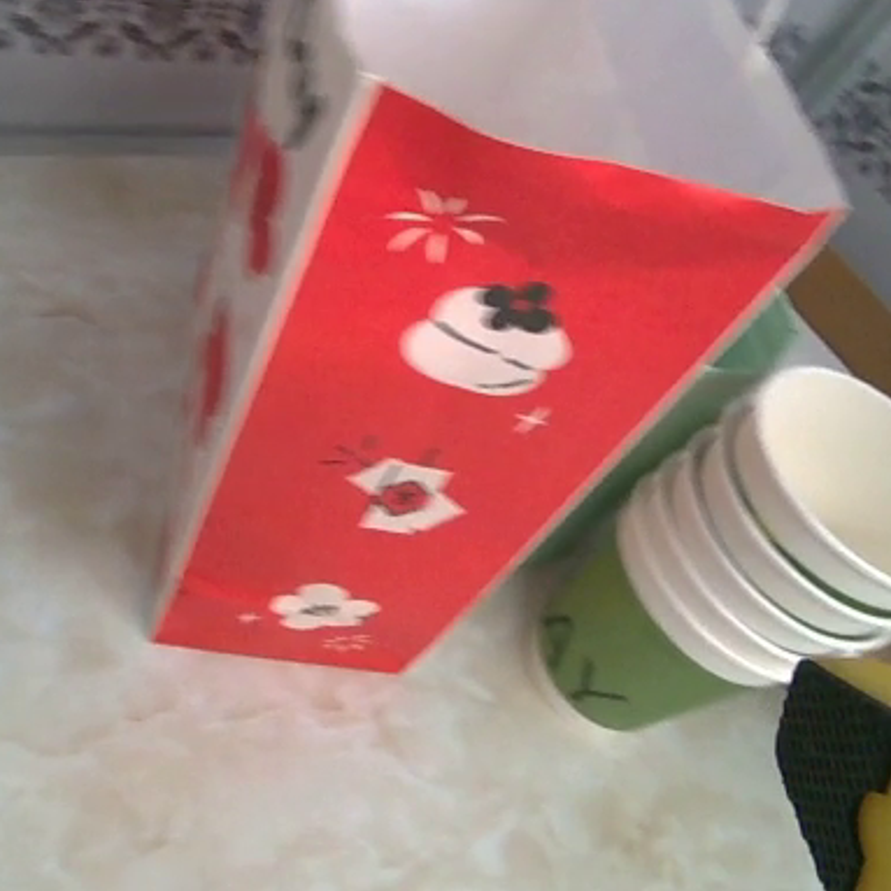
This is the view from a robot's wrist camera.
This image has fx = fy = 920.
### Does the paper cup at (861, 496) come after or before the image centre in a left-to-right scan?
after

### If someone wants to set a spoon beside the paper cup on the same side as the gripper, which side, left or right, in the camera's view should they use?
left

